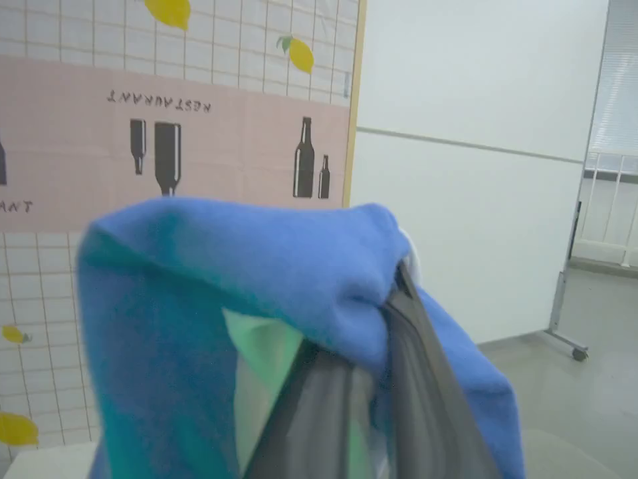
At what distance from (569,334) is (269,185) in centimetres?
176.3

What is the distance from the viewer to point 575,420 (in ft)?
3.389

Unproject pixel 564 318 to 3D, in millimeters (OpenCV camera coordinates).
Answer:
(1416, 460, 1728)

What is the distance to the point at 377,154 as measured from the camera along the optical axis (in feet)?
3.158

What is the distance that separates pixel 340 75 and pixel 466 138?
0.556 meters

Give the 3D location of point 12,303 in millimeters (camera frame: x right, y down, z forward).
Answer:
(-567, 118, 645)

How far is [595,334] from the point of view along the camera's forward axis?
1553mm

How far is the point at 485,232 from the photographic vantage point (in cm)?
119.1

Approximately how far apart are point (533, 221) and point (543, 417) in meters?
0.743

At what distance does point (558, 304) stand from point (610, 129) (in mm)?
1798

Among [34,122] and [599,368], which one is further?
[599,368]

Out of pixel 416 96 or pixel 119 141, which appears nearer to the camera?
pixel 119 141

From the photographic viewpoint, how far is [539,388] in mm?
1198

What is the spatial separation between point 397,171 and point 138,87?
69.7 cm

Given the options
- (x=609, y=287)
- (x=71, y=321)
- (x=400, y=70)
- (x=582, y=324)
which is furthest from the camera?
(x=609, y=287)

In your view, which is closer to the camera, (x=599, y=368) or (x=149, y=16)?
(x=149, y=16)

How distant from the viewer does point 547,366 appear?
1.325 m

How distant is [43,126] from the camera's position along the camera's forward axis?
1.923 ft

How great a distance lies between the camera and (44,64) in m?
0.561

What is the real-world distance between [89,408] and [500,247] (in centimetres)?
134.7

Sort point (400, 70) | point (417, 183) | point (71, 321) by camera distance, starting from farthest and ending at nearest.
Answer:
point (417, 183)
point (400, 70)
point (71, 321)

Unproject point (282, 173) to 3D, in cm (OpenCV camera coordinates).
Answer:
(-8.0, -14.8, 73.4)

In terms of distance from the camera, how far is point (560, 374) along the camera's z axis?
127.2 centimetres
